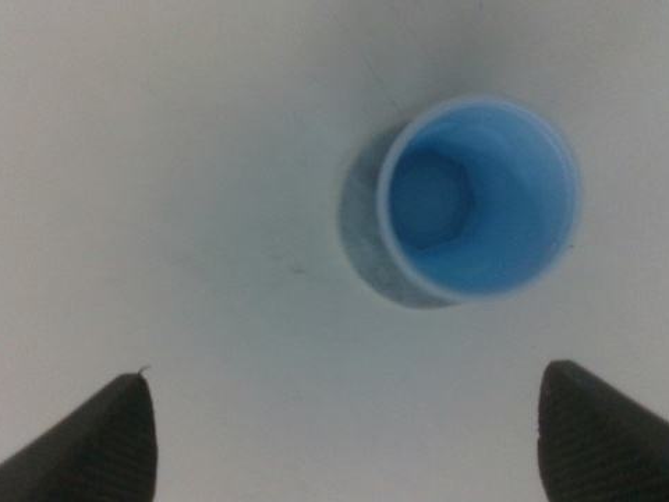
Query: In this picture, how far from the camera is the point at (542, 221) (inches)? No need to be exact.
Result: 10 in.
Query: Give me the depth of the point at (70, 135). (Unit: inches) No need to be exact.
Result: 11 in.
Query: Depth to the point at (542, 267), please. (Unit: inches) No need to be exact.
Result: 9 in.
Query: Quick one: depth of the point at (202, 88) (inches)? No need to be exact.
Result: 11 in.
